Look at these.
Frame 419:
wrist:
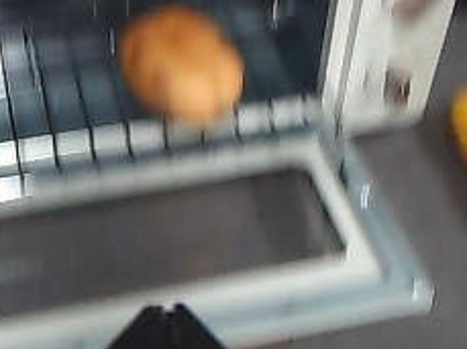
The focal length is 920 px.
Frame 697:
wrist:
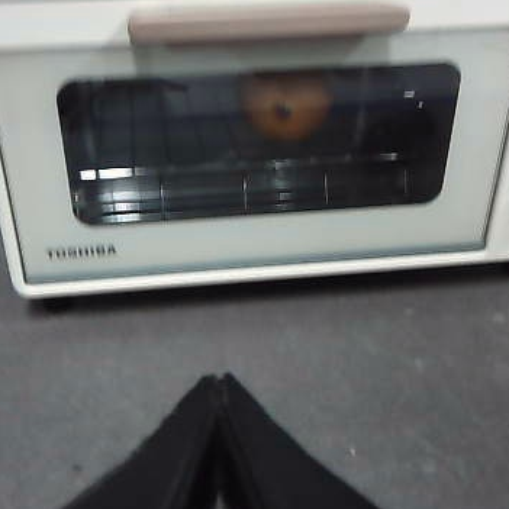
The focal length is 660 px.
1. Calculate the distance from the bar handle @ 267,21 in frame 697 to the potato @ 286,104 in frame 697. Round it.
~6 centimetres
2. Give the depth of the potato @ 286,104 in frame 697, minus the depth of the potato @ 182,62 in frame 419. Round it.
-18 centimetres
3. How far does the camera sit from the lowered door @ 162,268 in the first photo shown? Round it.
~61 centimetres
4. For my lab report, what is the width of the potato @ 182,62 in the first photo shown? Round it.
~8 centimetres
